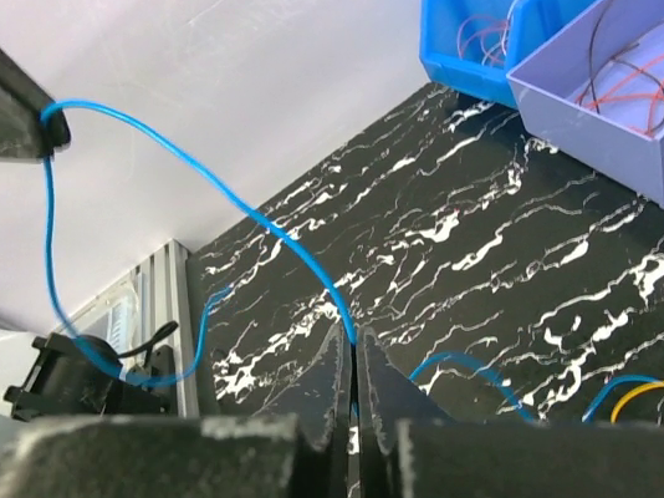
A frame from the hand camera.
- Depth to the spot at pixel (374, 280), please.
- 48.3 cm
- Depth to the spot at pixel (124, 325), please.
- 68.8 cm
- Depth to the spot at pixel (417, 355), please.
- 40.6 cm
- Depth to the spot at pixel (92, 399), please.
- 43.5 cm
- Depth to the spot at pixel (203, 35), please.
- 59.9 cm
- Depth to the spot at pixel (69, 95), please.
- 60.1 cm
